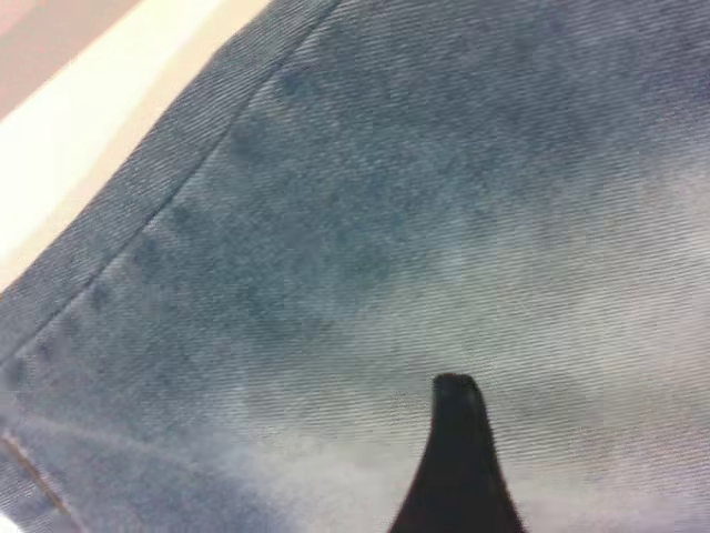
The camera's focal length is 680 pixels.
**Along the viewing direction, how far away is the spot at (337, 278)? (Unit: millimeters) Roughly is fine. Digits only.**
192

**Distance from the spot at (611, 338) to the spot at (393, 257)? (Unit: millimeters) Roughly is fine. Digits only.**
63

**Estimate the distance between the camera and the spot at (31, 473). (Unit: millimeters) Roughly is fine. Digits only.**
217

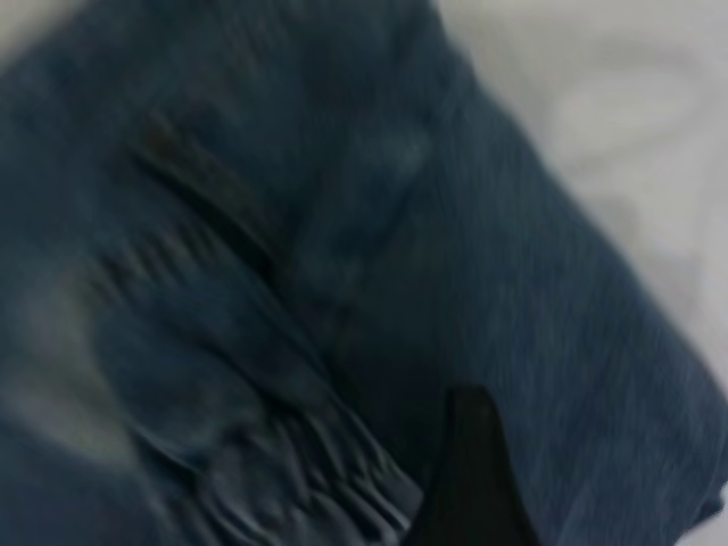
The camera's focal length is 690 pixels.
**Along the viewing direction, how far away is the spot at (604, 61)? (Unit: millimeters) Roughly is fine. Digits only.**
237

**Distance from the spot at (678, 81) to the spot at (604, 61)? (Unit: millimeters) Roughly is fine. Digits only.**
26

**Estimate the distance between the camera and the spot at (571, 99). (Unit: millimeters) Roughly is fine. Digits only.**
240

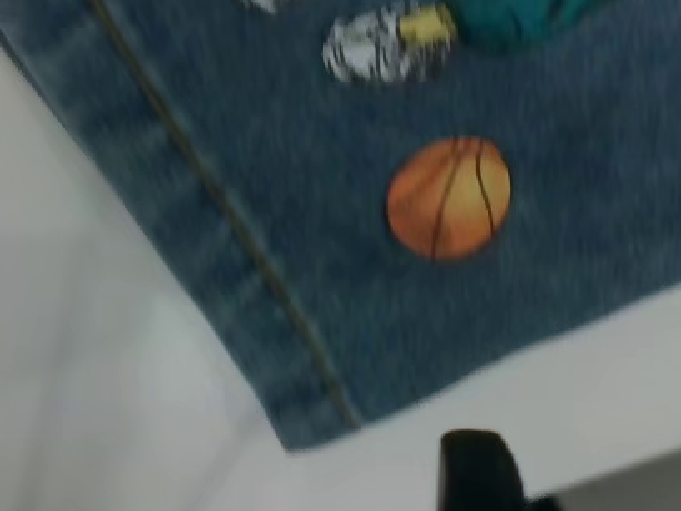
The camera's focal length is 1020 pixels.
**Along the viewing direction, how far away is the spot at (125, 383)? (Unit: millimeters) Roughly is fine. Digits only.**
217

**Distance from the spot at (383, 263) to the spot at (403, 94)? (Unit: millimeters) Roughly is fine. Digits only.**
36

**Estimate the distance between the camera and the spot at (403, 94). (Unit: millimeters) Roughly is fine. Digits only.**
197

